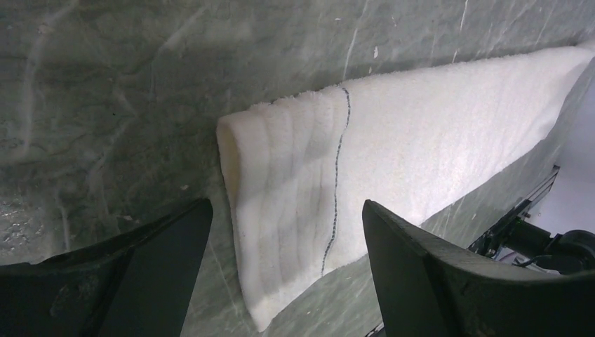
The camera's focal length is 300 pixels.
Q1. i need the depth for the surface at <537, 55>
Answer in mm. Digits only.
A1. 340

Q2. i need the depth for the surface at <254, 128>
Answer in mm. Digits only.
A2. 136

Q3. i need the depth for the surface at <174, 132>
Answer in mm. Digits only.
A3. 129

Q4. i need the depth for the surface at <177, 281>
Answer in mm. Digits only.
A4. 113

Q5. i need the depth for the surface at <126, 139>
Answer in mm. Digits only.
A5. 118

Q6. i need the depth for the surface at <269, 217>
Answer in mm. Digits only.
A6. 172

